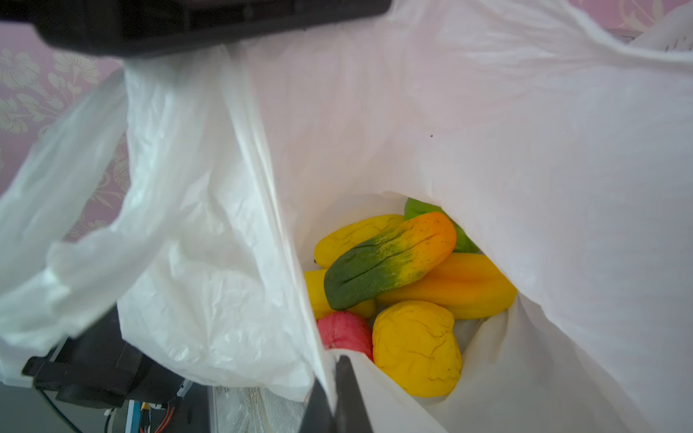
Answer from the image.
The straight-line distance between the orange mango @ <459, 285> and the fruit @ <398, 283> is 5.3 cm.
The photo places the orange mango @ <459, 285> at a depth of 23.5 cm.
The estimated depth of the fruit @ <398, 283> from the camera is 23.2 cm.
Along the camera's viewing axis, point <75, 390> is 22.0 cm out.
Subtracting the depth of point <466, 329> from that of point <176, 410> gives 4.5 cm.
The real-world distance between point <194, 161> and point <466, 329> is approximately 26.2 cm.
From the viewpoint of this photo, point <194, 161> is 7.2 cm away.
